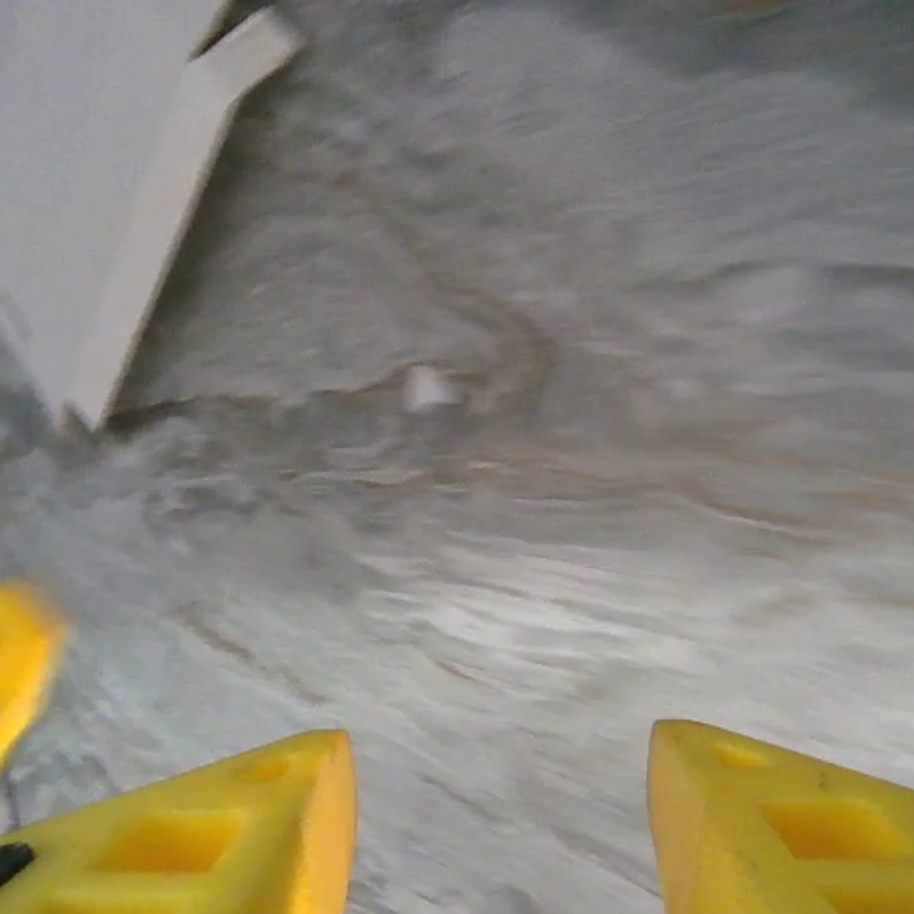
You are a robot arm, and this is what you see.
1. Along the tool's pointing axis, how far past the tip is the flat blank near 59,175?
33.3 centimeters.
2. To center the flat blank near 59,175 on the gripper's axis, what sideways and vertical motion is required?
Left by 21.4 centimeters, up by 4.5 centimeters.
